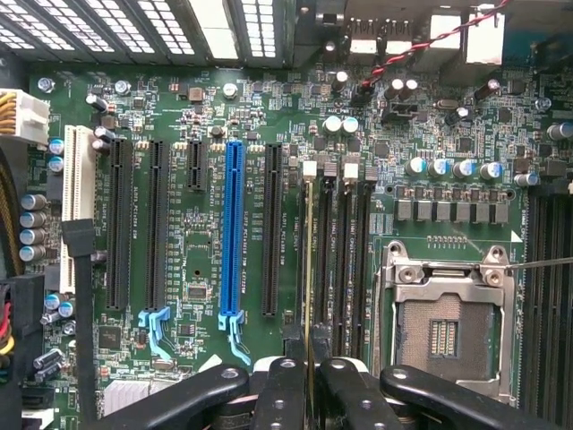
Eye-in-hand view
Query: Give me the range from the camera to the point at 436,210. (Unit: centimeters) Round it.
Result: Around 19 cm.
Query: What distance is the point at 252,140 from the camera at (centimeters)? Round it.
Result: Around 19 cm.
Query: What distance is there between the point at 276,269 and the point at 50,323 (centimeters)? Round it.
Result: Around 13 cm.
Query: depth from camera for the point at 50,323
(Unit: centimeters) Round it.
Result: Around 19 cm.
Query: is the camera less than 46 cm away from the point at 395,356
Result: Yes.
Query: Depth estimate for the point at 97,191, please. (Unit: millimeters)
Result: Around 191 mm.
